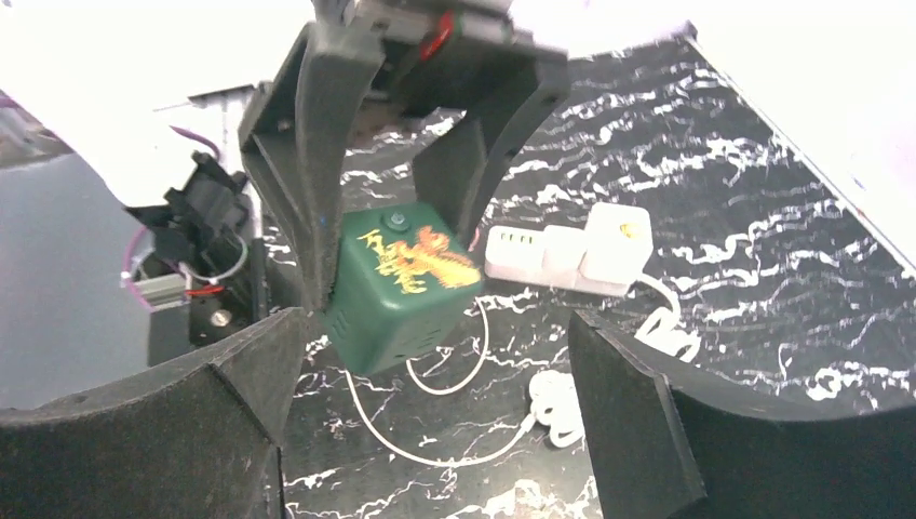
If the picture were gradually cropped from its left side, which of the white power strip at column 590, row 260 or the dark green adapter would survive longer?
Answer: the white power strip
Tallying items from right to left across the image, does the white power strip get tallied before the dark green adapter?
Answer: yes
If the two objects were actually the same size, which would look smaller in the image, the white power strip or the dark green adapter?
Answer: the white power strip
Does the white power strip fall short of being as close to the camera as the dark green adapter?
Answer: yes
